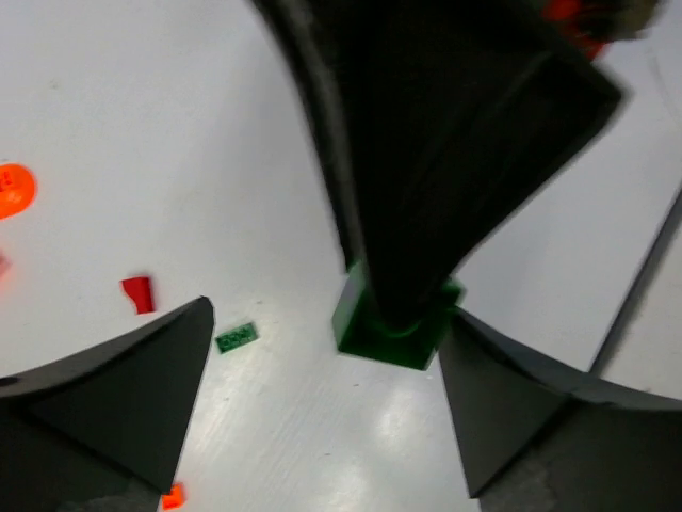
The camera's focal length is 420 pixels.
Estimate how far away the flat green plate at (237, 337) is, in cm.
35.2
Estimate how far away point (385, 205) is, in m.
0.099
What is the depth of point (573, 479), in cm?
6.5
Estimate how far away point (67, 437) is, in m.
0.072
